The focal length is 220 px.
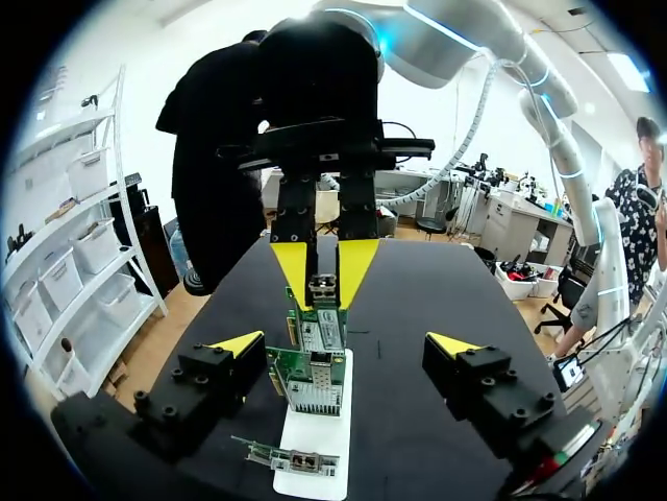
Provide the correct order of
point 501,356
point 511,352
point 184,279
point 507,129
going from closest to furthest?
point 501,356, point 511,352, point 184,279, point 507,129

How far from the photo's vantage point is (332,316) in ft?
0.48

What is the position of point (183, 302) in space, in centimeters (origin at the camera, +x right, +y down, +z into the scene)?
(-129.6, 38.1, 140.7)

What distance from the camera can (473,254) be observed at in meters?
0.60

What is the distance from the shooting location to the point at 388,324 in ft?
1.21

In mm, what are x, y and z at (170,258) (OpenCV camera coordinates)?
(-1488, 27, 1455)

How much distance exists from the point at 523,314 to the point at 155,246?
10.006 feet

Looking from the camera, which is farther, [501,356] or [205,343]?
[205,343]

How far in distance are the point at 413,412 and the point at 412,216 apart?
2.94m

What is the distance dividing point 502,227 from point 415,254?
1.53 m

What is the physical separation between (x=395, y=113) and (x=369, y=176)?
286.8 centimetres

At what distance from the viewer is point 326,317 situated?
14.7 cm

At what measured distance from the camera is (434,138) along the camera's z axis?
2.43m

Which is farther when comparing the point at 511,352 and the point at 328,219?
the point at 328,219

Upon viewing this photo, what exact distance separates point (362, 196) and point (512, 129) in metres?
3.43

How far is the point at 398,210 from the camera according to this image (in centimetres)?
290.2

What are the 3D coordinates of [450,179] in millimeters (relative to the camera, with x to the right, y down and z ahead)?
(1241, -882, 2218)

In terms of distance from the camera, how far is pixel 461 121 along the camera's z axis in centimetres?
223.1

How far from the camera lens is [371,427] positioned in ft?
0.68

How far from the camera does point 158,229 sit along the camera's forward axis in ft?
4.19

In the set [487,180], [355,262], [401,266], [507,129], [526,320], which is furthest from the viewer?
[507,129]

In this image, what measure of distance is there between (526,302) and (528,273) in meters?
0.26
